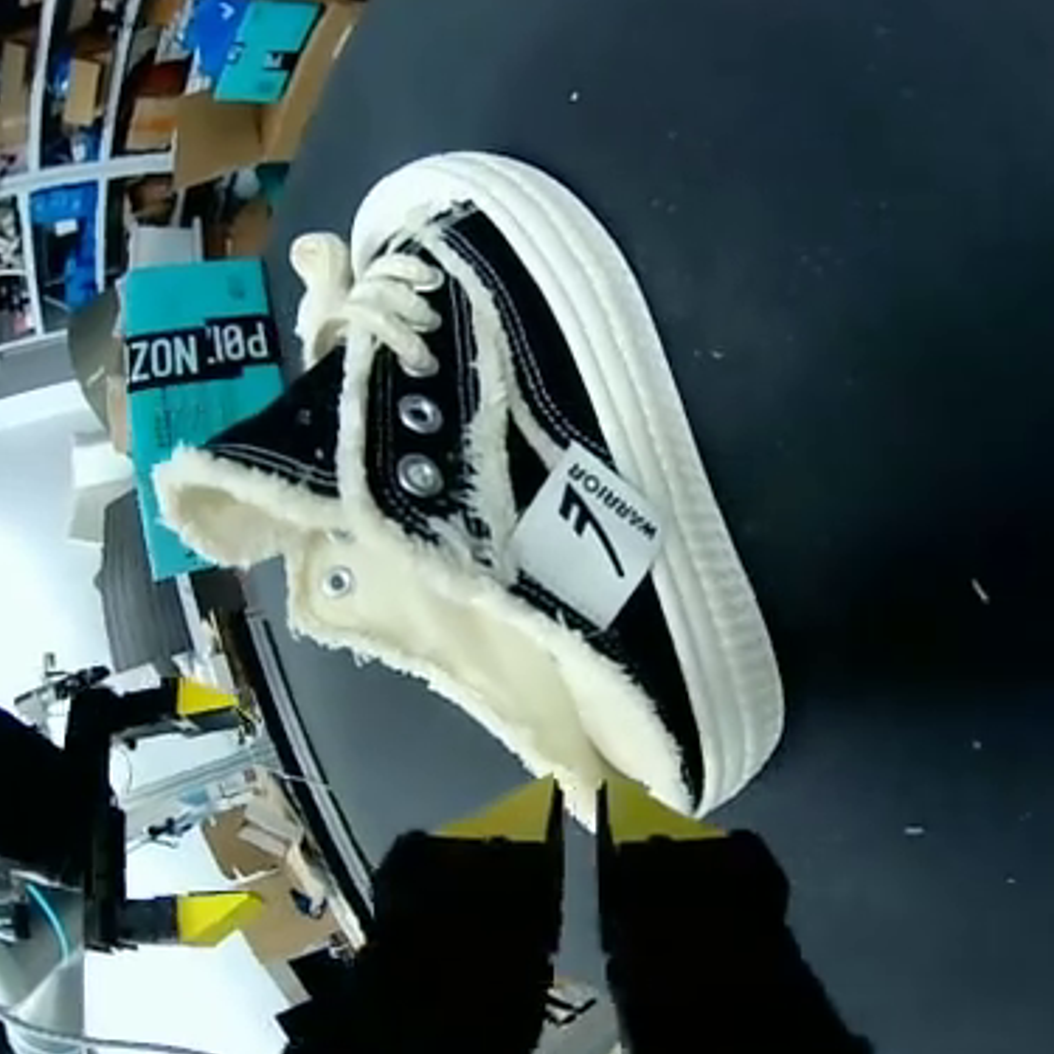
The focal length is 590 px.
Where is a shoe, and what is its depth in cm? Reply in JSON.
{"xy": [501, 510], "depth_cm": 14.1}
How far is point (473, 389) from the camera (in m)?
0.151
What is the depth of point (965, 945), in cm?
12.8
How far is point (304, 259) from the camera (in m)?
0.171
